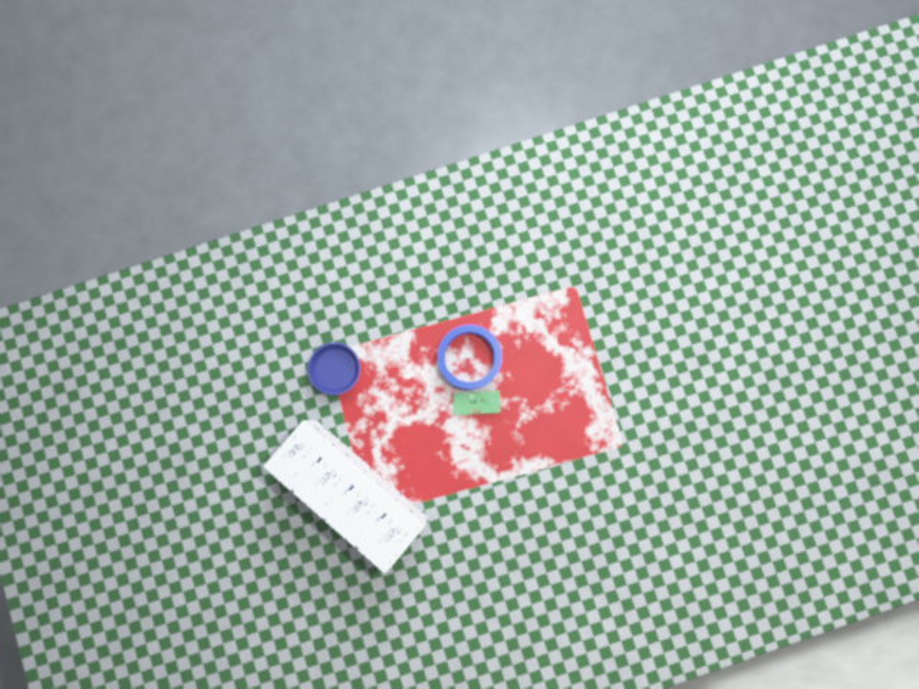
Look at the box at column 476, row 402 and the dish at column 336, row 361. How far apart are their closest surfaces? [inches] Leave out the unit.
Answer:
5.7
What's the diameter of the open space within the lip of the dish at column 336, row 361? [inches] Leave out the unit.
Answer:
2.9
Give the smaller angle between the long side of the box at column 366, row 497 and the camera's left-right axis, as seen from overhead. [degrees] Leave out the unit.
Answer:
40
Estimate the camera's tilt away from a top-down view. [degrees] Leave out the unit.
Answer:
6
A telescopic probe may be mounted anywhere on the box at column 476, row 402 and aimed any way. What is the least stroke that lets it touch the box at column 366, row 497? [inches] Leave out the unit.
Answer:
5.6
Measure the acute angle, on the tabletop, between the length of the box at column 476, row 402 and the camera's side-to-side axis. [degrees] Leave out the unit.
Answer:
3
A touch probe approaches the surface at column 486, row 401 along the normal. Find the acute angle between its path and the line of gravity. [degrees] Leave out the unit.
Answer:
0
